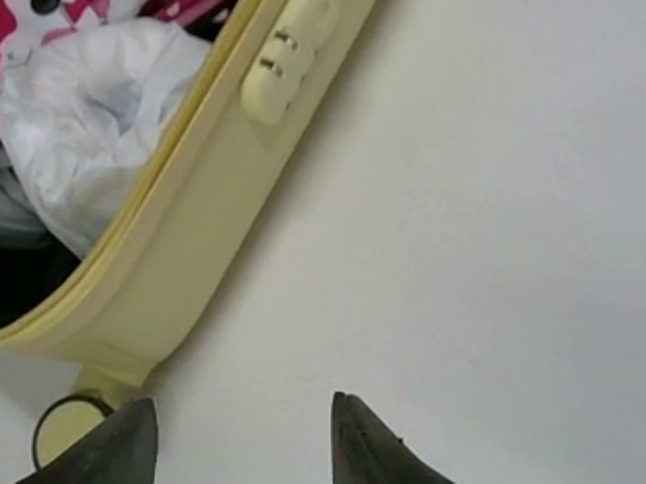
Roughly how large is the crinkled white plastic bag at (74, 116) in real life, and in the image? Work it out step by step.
True size ≈ 10.4 cm
Endpoints: (28, 196), (129, 22)
Size in pixels = √((129 − 28)² + (196 − 22)²) = 201 px
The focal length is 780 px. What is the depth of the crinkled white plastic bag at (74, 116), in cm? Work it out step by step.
Distance = focal length × true size / size in pixels = 780 × 10.4 / 201 = 40.4 cm
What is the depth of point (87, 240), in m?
0.400
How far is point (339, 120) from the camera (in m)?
0.468
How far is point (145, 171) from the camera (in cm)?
36.0
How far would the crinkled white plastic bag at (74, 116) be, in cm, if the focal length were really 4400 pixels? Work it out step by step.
Distance = focal length × true size / size in pixels = 4400 × 10.4 / 201 = 227.7 cm
